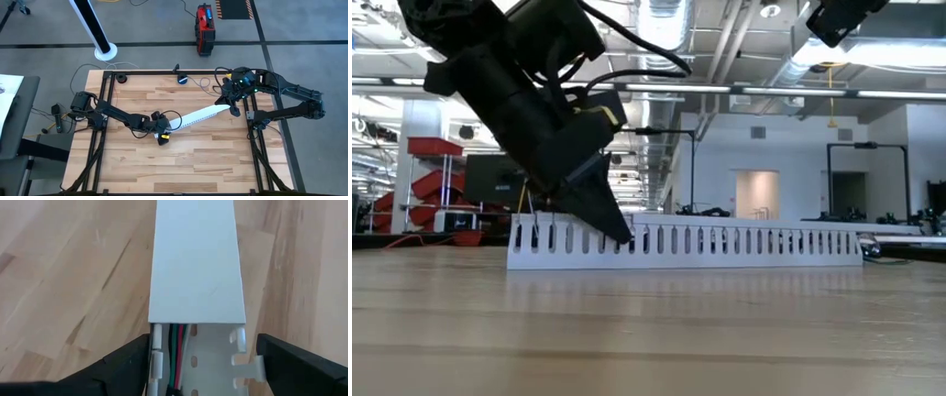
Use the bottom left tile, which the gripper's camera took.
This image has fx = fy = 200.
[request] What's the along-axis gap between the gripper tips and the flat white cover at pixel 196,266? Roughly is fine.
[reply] ~1 centimetre
